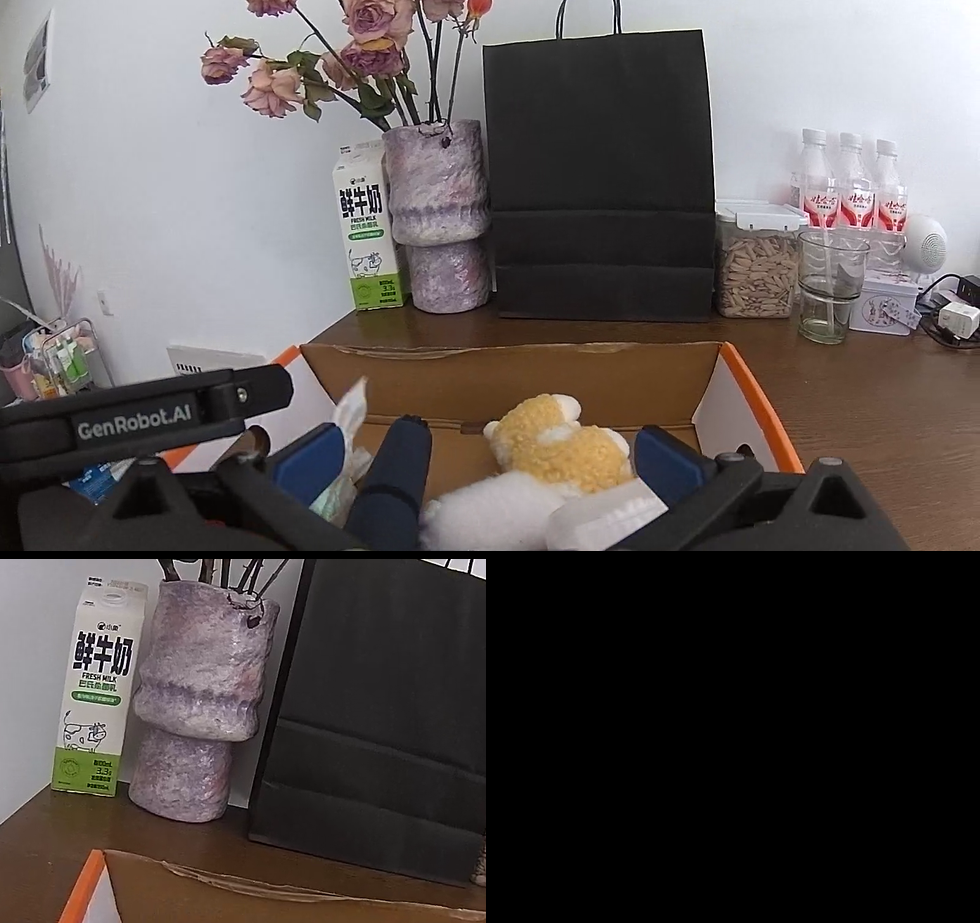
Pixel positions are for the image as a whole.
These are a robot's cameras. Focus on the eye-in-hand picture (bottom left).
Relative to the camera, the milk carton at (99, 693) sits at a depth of 53 centimetres.
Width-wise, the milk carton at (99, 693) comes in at 7 centimetres.
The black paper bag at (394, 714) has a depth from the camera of 49 centimetres.
